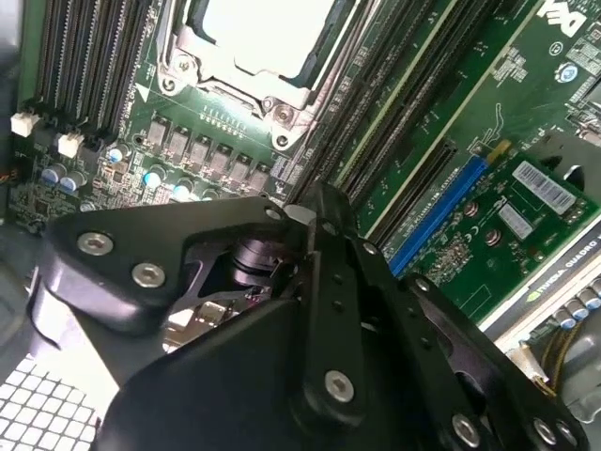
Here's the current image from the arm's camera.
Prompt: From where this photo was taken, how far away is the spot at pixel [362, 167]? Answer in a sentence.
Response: The spot at pixel [362, 167] lies at roughly 17.9 centimetres from the camera.

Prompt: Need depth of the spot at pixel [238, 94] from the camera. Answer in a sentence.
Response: The estimated depth of the spot at pixel [238, 94] from the camera is 16.1 centimetres.

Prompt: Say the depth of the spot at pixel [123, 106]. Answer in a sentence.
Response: The distance from the camera to the spot at pixel [123, 106] is 16.9 centimetres.

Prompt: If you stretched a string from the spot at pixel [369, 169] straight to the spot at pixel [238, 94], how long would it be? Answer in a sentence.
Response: The 3D distance between the spot at pixel [369, 169] and the spot at pixel [238, 94] comes to 7.0 centimetres.

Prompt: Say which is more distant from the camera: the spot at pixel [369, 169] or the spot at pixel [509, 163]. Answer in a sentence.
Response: Checking the spot at pixel [369, 169] against the spot at pixel [509, 163], the farther from the camera turns out to be the spot at pixel [369, 169].

